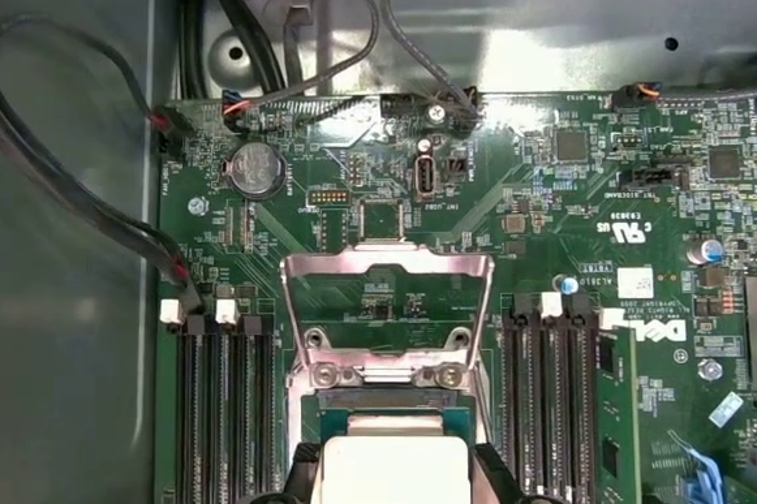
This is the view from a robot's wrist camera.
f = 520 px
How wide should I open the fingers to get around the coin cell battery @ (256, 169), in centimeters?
2.2 cm
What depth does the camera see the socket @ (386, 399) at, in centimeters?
15.5 cm
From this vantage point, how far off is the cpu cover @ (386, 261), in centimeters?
14.5 cm
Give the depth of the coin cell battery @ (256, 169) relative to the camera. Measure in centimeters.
19.8 cm
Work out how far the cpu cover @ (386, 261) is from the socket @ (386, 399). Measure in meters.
0.043 m
